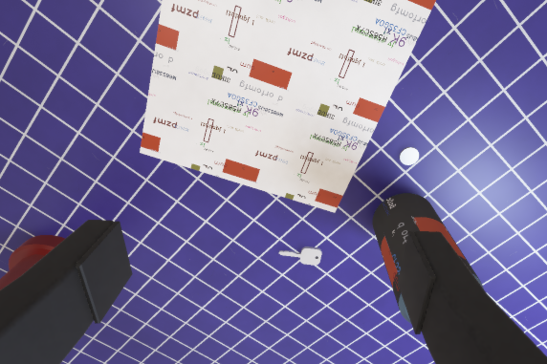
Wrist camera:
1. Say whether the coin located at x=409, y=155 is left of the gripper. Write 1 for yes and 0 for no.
0
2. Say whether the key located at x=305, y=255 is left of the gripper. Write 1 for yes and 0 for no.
0
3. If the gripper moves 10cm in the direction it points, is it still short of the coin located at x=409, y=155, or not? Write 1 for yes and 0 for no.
1
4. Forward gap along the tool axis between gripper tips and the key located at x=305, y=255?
229mm along the approach axis.
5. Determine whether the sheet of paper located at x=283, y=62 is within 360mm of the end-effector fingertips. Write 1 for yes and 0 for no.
1
